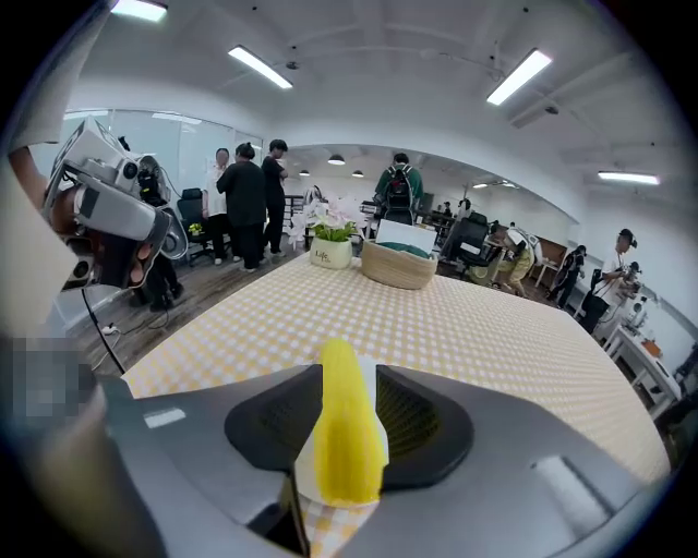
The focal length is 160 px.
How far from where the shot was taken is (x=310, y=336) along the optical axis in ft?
0.74

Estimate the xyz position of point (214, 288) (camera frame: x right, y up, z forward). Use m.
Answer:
(-1.469, -0.070, 1.498)

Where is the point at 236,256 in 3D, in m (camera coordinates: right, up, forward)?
(-1.651, 0.367, 2.114)

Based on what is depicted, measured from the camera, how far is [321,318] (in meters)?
0.26

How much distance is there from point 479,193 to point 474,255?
341.7cm

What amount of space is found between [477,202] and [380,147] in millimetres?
3437

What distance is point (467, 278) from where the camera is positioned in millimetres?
2610

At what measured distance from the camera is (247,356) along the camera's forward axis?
0.574ft

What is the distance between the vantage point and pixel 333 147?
3168mm

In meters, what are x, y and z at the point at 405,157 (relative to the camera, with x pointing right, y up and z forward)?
(0.642, 1.439, 1.589)

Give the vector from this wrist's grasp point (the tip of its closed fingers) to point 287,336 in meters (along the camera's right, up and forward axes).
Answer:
(-0.081, -0.024, 0.113)

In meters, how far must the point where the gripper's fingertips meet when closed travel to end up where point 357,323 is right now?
0.16

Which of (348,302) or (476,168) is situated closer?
(348,302)

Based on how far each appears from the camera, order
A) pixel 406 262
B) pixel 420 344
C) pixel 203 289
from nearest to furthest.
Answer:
pixel 420 344 → pixel 406 262 → pixel 203 289

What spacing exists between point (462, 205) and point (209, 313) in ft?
11.68

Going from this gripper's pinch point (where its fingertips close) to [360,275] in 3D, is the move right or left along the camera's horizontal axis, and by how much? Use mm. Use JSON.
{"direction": "right", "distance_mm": 36}

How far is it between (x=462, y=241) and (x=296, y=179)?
15.389 ft

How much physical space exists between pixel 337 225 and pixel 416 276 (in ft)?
0.72

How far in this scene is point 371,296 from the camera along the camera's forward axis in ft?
1.14

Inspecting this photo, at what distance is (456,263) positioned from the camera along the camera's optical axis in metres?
3.20

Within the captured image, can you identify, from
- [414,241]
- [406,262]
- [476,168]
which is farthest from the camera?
[476,168]

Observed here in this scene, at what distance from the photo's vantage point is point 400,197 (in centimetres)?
159.2

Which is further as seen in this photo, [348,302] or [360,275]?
[360,275]

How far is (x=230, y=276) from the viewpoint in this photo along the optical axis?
5.815 feet

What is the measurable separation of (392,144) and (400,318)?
3.52 metres

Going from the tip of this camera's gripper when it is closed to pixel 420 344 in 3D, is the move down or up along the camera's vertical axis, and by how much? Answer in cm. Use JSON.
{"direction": "down", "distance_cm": 4.5}
